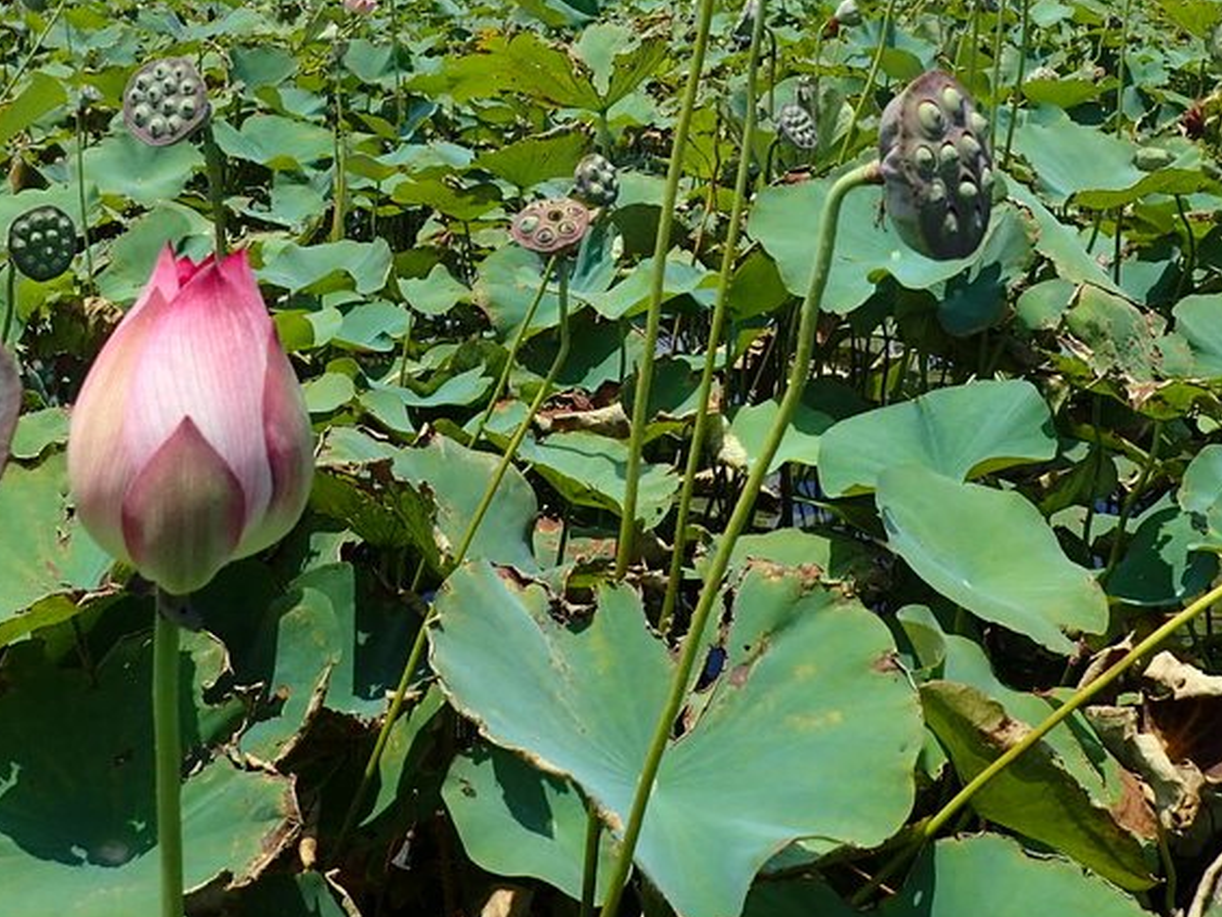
| depth at the spot at (761,621) | 106.2 centimetres |
| est. distance the green stem near (670,189) to the large green lotus leaf near (739,738) | 30.3 centimetres |
| 3D dist the pink lotus flower near (191,428) to the spot at (135,376) | 3.1 centimetres |
| the pink lotus flower near (191,428) distance to camera | 64.8 centimetres |
| the spot at (765,623) to the spot at (761,621) straight line | 0.3 centimetres |
| distant one of the spot at (206,337), the green stem near (670,189) | the green stem near (670,189) |
| distant one of the spot at (135,376), the spot at (765,623) | the spot at (765,623) |
